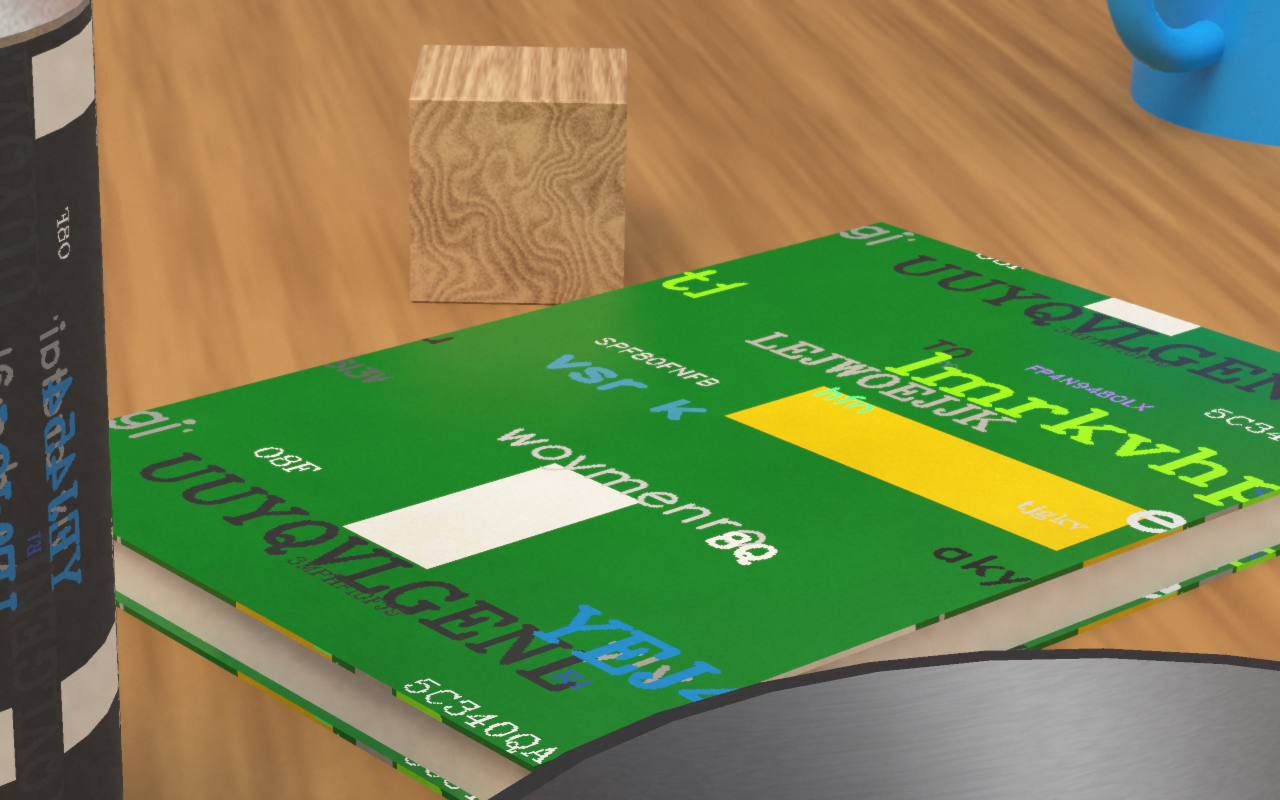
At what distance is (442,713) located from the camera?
41.5 cm

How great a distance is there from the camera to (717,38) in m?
0.810

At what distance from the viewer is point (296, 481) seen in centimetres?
48.9

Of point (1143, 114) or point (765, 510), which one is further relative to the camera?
point (1143, 114)

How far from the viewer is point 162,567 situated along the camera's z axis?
1.522 ft

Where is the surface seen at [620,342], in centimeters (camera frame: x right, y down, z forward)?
(-0.3, -1.0, 55.3)

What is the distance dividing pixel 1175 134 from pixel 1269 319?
5.19 inches

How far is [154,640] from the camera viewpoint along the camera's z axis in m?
0.462

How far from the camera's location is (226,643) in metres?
0.455

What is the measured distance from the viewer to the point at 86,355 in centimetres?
33.6

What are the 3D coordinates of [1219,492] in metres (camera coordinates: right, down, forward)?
(0.090, 0.014, 0.493)

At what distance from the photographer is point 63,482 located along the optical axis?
334mm

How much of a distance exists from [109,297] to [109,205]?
6.1 centimetres

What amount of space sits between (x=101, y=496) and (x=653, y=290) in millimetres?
245

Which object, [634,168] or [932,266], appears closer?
[932,266]

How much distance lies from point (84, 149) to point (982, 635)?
0.580 feet

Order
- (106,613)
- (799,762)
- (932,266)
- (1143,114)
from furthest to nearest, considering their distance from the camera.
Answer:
(1143,114) → (932,266) → (799,762) → (106,613)
